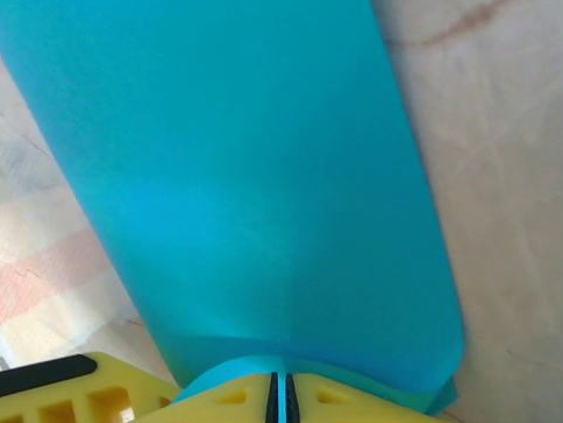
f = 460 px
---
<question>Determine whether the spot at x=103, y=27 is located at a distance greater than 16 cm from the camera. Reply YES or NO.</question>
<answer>NO</answer>
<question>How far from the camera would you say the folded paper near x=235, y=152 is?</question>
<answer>Around 7.8 cm</answer>
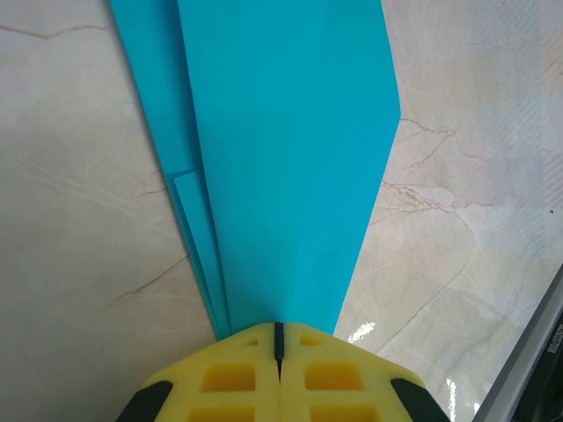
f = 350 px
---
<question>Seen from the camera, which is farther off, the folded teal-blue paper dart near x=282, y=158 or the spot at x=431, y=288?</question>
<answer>The spot at x=431, y=288</answer>
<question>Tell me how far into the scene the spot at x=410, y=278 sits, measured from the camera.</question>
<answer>Around 14.3 cm</answer>
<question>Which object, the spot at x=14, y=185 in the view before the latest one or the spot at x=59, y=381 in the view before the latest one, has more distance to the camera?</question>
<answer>The spot at x=14, y=185 in the view before the latest one</answer>
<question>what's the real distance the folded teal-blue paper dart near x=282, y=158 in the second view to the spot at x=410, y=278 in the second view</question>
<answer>Around 8.5 cm</answer>
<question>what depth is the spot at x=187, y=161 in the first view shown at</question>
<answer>Around 8.8 cm</answer>
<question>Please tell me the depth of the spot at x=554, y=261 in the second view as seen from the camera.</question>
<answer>Around 30.7 cm</answer>
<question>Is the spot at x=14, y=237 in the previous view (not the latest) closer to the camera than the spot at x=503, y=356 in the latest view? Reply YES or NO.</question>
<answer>YES</answer>
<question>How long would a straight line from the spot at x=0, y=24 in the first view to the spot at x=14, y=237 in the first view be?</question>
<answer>Around 10.9 cm</answer>
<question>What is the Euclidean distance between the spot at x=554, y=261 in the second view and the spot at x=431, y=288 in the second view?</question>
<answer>Around 23.5 cm</answer>
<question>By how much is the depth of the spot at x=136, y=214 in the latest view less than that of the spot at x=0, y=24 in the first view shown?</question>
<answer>4.2 cm</answer>
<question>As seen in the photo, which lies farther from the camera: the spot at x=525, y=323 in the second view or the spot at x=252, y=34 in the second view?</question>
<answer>The spot at x=525, y=323 in the second view</answer>
